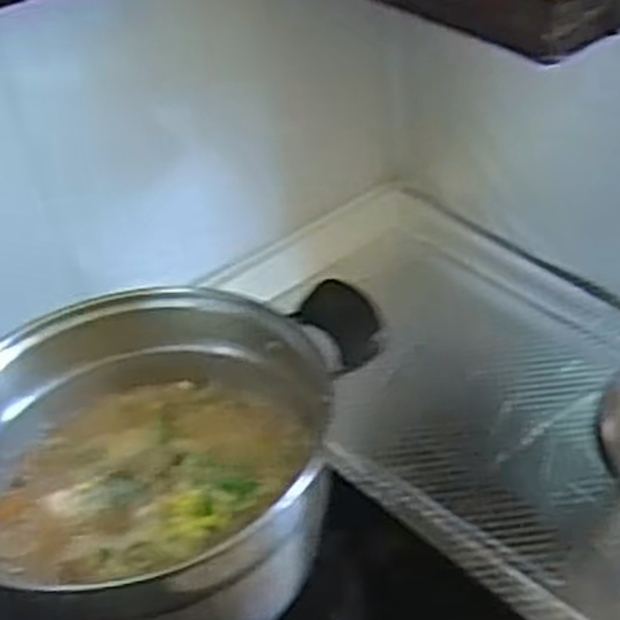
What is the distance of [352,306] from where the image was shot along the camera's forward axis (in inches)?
26.96

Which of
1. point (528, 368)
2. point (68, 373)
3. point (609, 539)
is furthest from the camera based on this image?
point (528, 368)

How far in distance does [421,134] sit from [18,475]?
0.669 metres

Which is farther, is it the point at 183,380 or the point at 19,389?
the point at 183,380

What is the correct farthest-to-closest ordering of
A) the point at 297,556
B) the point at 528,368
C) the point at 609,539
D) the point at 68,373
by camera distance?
the point at 528,368 > the point at 609,539 > the point at 68,373 > the point at 297,556

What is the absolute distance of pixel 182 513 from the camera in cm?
68.4

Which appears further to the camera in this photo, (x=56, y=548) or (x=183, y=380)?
(x=183, y=380)

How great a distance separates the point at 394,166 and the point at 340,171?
72 mm

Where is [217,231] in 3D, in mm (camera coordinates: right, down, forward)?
(-111, -96, 1194)

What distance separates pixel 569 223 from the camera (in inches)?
40.94

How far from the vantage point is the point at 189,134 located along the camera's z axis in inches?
43.18

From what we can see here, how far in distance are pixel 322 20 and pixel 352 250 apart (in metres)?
0.315

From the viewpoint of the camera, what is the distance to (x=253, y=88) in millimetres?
1110

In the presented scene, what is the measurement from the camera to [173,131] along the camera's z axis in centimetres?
108.4

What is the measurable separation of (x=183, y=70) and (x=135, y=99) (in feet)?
0.197

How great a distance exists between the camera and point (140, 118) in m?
1.049

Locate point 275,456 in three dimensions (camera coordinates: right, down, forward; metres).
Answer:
(-0.025, 0.113, 0.725)

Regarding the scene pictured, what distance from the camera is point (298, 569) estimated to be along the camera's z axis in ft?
2.158

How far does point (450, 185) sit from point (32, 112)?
1.649ft

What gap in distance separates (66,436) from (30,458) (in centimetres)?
3.3

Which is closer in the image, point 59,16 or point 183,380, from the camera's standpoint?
point 183,380

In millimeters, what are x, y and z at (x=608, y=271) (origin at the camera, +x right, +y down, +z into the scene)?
(334, -43, 1011)

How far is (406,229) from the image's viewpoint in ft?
4.054
